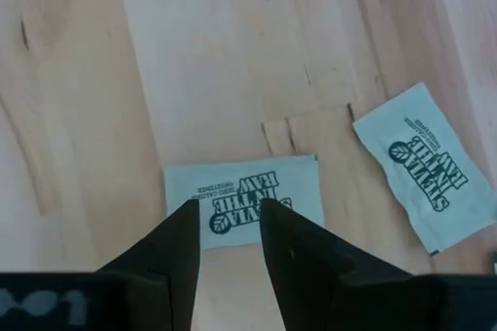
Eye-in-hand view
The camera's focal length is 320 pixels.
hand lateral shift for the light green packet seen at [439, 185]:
8.5 centimeters to the right
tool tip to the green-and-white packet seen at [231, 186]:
2.0 centimeters
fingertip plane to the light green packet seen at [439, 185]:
1.9 centimeters
